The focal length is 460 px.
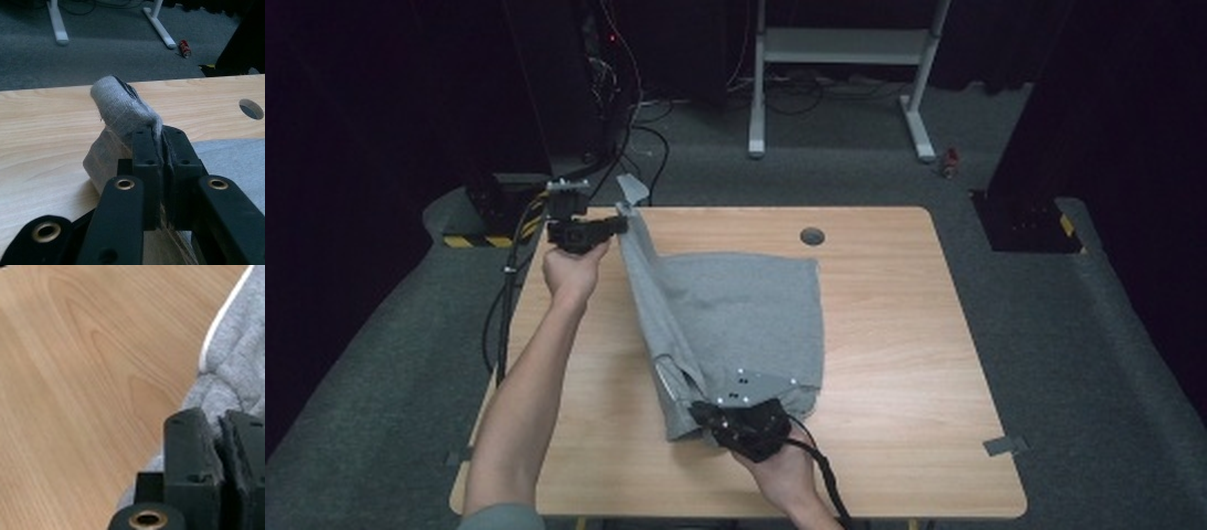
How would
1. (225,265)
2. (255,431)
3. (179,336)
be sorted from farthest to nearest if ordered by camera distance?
1. (225,265)
2. (179,336)
3. (255,431)

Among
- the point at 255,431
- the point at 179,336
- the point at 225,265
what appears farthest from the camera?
the point at 225,265

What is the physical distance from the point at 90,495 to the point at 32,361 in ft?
0.399

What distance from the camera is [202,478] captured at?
0.079 meters

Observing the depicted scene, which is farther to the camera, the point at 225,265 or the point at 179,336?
the point at 225,265

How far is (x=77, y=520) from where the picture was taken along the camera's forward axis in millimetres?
226

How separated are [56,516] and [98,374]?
103 mm

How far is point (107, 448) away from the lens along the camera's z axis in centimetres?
25.5

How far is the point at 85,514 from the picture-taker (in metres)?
0.227

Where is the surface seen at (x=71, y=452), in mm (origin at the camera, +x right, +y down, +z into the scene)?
(-33, 31, 257)

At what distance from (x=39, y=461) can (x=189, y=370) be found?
0.348 feet

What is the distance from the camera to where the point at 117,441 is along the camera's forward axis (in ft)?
0.844

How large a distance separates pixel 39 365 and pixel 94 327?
0.163 ft

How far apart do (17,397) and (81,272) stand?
0.473 feet

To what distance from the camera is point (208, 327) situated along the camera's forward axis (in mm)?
316

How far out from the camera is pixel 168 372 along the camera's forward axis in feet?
0.953

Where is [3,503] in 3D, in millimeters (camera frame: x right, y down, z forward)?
(-66, 55, 241)

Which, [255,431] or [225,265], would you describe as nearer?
[255,431]

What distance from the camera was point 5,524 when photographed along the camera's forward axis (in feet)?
0.759

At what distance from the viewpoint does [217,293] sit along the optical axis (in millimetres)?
343

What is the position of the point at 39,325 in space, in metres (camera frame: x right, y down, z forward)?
(-0.067, -0.052, 0.349)

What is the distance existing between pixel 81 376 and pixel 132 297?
0.088 meters
